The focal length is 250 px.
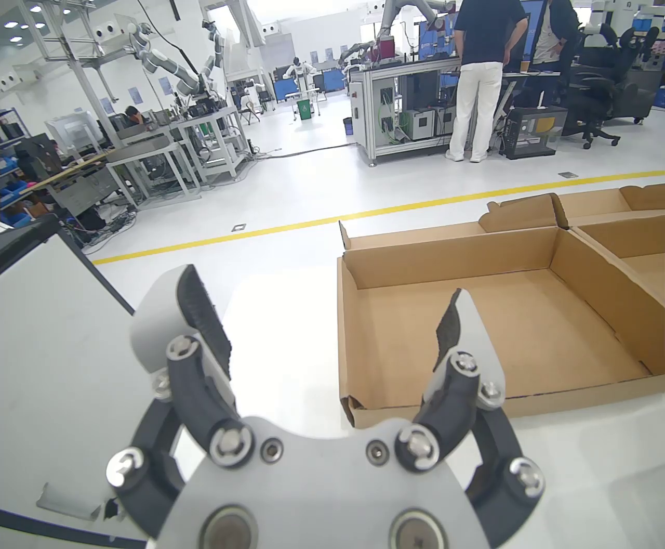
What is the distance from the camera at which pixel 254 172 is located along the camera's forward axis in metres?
3.434

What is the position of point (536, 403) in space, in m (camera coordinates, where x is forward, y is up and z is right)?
(0.207, -0.111, 0.189)

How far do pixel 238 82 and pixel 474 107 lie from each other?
524.6cm

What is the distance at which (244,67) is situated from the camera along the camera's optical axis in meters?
5.227

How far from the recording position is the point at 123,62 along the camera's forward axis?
3646mm

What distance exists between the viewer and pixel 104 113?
3050 millimetres

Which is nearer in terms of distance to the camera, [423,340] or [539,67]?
[423,340]

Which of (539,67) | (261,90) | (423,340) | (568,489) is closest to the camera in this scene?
(568,489)

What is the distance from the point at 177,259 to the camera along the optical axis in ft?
6.916

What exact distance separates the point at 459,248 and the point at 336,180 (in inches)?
101.34

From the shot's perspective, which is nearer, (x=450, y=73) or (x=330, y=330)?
(x=330, y=330)

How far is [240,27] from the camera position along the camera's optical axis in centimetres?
486.0

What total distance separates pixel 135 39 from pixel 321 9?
401.2cm

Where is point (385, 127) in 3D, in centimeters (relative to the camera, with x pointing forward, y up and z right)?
(273.8, 169.5, 69.5)

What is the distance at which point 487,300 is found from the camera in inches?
13.34

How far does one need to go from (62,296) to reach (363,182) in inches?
101.32

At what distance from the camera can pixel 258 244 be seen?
205.1 cm

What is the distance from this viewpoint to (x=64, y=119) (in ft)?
8.674

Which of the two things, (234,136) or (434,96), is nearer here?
(434,96)

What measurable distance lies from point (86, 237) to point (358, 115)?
353.3 centimetres

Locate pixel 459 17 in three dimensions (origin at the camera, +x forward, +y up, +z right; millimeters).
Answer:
(1756, 2043, 1059)

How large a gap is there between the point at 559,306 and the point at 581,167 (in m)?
2.991

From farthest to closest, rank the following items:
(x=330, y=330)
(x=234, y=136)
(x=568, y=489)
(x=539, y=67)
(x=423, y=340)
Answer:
1. (x=234, y=136)
2. (x=539, y=67)
3. (x=330, y=330)
4. (x=423, y=340)
5. (x=568, y=489)
